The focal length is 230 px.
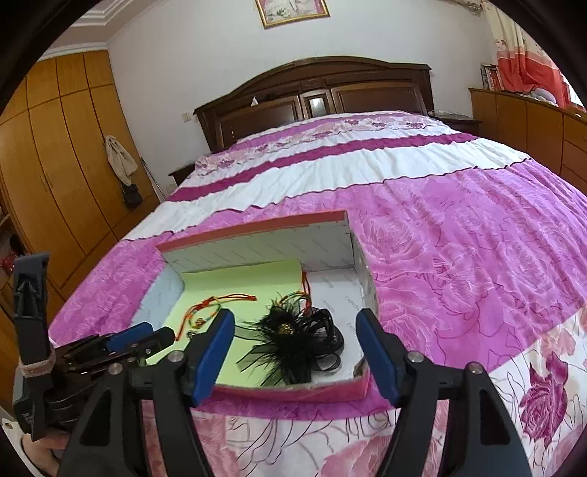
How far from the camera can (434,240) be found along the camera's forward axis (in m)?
0.249

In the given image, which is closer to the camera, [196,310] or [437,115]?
[196,310]

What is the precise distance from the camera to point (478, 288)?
17.8cm

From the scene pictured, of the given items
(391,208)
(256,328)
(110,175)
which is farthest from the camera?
(110,175)

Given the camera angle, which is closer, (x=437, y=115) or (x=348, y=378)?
(x=348, y=378)

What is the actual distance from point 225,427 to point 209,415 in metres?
0.022

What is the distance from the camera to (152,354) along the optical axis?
14.7 centimetres

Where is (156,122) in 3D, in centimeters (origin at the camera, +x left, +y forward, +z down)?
(136.4, 164.5, -132.6)

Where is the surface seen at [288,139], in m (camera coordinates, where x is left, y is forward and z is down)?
(0.028, 1.163, -0.659)

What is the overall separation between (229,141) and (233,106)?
1.087 feet

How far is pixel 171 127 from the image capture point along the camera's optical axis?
1696 millimetres

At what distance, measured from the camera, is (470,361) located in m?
0.131

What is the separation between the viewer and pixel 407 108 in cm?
131.2

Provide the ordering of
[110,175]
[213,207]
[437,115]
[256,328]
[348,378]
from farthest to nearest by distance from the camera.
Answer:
[110,175]
[437,115]
[213,207]
[256,328]
[348,378]

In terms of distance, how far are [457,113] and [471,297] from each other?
2088 mm

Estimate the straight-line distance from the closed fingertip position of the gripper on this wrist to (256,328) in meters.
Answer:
0.121

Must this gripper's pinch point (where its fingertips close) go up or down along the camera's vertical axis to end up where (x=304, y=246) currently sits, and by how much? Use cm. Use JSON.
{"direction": "up", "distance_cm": 4.6}

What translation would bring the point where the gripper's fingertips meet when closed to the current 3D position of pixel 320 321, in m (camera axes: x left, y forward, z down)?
(-0.021, 0.046, 0.016)

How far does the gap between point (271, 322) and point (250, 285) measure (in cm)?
10.9

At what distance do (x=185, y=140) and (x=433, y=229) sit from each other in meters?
2.230

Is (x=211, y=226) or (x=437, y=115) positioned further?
(x=437, y=115)

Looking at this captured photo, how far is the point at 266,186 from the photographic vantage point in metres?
0.571

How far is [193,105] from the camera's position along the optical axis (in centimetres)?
156.3

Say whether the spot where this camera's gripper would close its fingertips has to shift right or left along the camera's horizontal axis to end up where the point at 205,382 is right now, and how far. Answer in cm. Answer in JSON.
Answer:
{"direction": "left", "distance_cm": 3.4}

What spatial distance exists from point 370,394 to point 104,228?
87.81 inches

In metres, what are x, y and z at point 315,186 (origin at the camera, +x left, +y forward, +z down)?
(-0.050, 0.501, -0.158)

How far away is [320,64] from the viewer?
4.209ft
